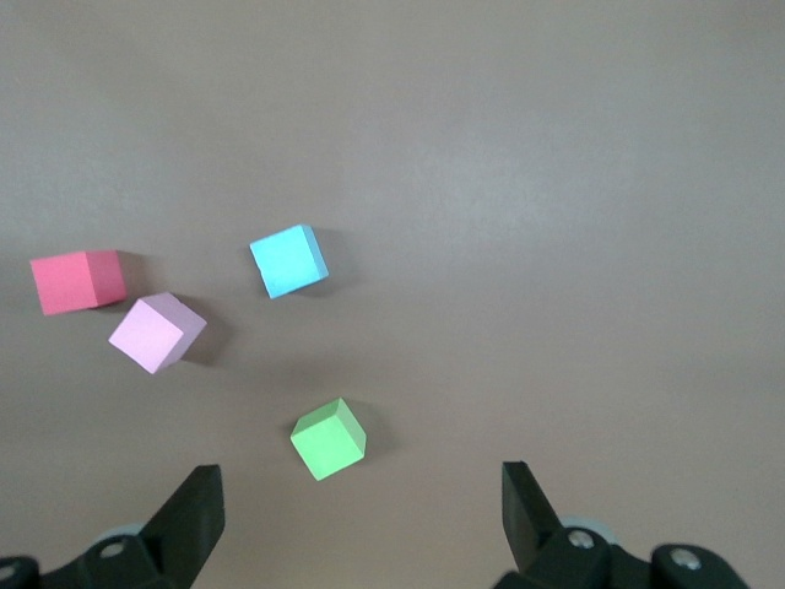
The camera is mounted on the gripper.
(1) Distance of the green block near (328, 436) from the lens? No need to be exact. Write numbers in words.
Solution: five hundred nineteen millimetres
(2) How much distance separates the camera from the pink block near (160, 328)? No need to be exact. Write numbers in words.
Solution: five hundred millimetres
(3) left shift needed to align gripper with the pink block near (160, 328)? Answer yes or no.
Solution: yes
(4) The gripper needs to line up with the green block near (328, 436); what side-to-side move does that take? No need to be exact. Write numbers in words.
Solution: left: sixty millimetres
